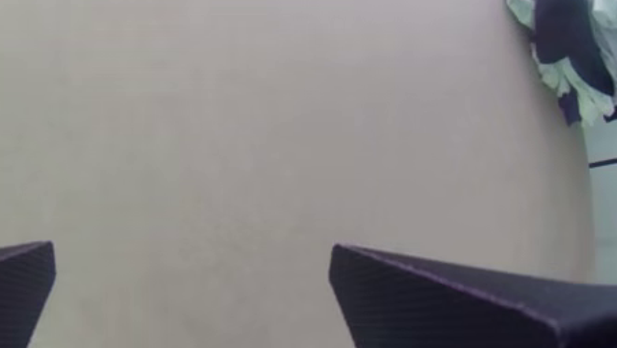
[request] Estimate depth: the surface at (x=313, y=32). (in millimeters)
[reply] 357 mm
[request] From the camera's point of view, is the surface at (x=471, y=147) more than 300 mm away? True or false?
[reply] true
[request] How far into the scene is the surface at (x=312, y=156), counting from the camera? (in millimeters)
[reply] 340 mm
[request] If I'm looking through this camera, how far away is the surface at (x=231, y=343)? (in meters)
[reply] 0.283 m
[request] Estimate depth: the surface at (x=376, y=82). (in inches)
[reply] 15.6 in
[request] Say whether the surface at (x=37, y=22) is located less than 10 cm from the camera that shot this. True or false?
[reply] false
